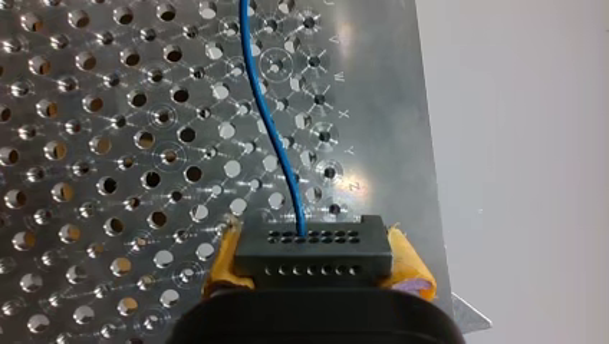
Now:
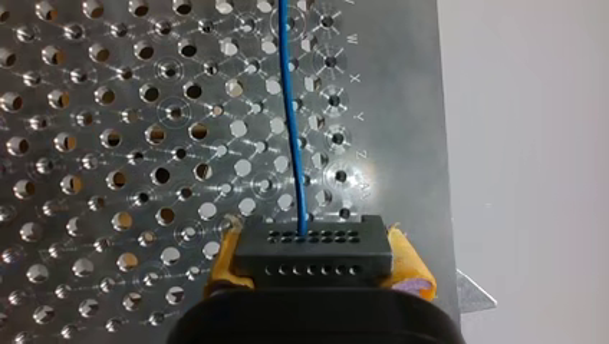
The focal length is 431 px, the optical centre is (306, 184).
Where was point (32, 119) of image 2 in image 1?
[21, 129]
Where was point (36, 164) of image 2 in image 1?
[27, 173]
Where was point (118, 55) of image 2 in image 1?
[105, 62]
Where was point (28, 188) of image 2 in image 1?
[18, 198]
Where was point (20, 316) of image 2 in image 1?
[15, 326]
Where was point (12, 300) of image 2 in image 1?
[5, 310]
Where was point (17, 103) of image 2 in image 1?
[6, 115]
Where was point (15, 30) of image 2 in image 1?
[1, 42]
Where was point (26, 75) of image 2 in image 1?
[14, 86]
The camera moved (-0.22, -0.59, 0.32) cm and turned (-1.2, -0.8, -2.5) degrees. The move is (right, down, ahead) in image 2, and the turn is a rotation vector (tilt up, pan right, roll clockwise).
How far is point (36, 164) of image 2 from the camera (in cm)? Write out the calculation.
Same point in image 1: (27, 173)
Lens distortion: small
Without the rotation = (27, 173) rotated by (1.2, 0.8, 2.5) degrees = (36, 152)
Parallax in y = 152 − 164 = -12 px
Pixels from centre = 152 − 184 = -32 px
Depth = (focal length × move down − pixels from centre × move ahead) / parallax = (431 × (-0.59) − (-32) × 0.32) / (-12) = (-254.29 − (-10.24)) / (-12) = -244.05 / (-12) = 20.3 cm
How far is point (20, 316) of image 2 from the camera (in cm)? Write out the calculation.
Same point in image 1: (15, 326)
Lens distortion: small
Without the rotation = (15, 326) rotated by (1.2, 0.8, 2.5) degrees = (20, 302)
Parallax in y = 302 − 316 = -14 px
Pixels from centre = 302 − 184 = 118 px
Depth = (focal length × move down − pixels from centre × move ahead) / parallax = (431 × (-0.59) − 118 × 0.32) / (-14) = (-254.29 − 37.76) / (-14) = -292.05 / (-14) = 20.9 cm
